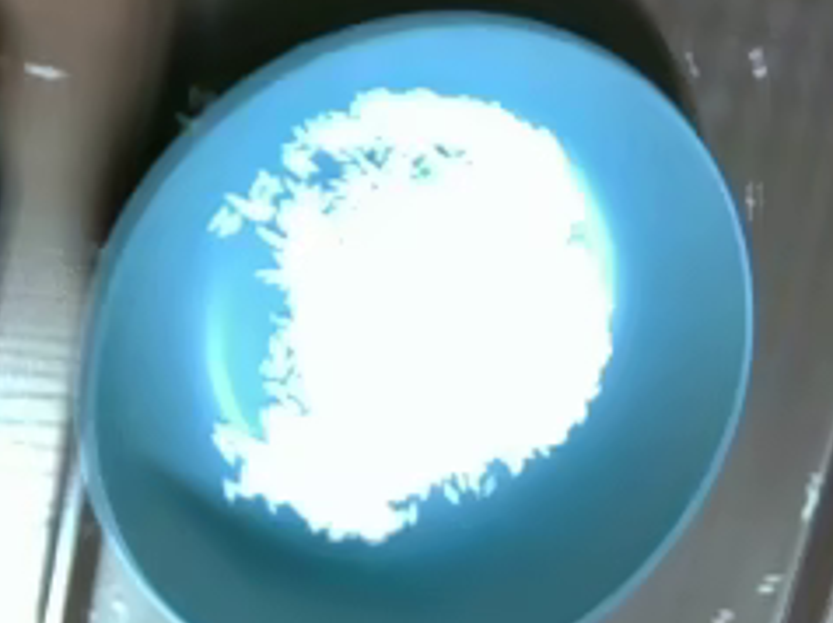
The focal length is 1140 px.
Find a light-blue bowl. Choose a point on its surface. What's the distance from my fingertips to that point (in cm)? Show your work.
Where the fingertips would meet: at (355, 611), depth ≈ 9.5 cm
Light-blue bowl: at (425, 610), depth ≈ 37.4 cm
Ahead = object depth − fingertip depth = 37.4 − 9.5 = 27.9 cm
Right of the fingertips ≈ 2.0 cm
Down from the fingertips ≈ 9.8 cm
Total distance = √(ahead² + right² + down²) = √(27.9² + 2.0² + 9.8²) = 29.6 cm
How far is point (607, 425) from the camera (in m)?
0.39
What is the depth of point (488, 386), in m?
0.38
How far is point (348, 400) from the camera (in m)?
0.37
